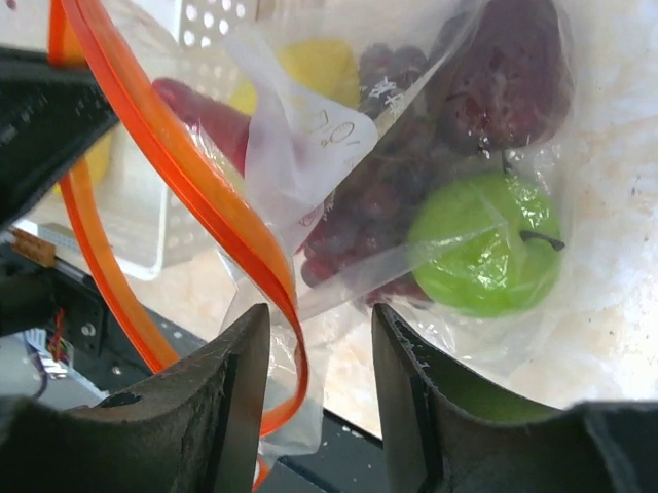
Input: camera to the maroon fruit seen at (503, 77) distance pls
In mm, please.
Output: Approx. 255 mm.
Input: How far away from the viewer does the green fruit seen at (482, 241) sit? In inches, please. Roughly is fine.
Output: Approx. 10 in.
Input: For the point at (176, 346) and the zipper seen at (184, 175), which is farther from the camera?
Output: The point at (176, 346).
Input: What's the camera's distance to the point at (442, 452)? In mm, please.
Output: Approx. 60 mm.
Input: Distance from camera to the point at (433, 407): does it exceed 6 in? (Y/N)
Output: N.
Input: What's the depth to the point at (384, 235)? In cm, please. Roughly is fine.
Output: Approx. 28 cm.
